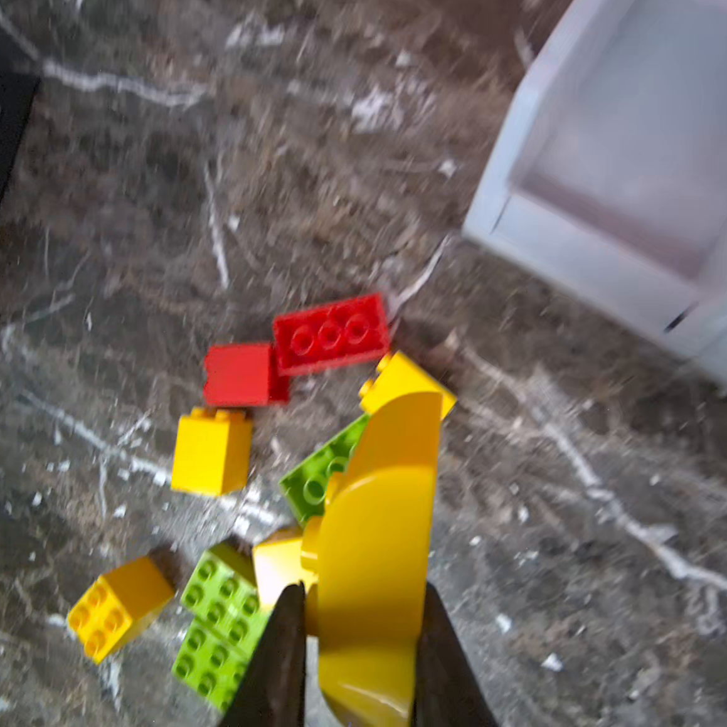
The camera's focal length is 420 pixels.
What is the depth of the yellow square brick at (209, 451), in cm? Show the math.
True size ≈ 4.2 cm
Opposite edges: (175, 448), (249, 455)
Size in the image = sqrt((249 - 175)^2 + (455 - 448)^2) = 74 px
Depth = focal length * true size / size in the image = 420 * 4.2 / 74 = 23.8 cm
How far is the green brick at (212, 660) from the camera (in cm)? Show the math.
True size ≈ 3.0 cm
Opposite edges: (192, 688), (226, 643)
Size in the image = sqrt((226 - 192)^2 + (688 - 643)^2) = 56 px
Depth = focal length * true size / size in the image = 420 * 3.0 / 56 = 22.5 cm
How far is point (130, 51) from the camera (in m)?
0.32
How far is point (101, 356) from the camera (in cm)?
29.7
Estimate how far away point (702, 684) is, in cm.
20.2
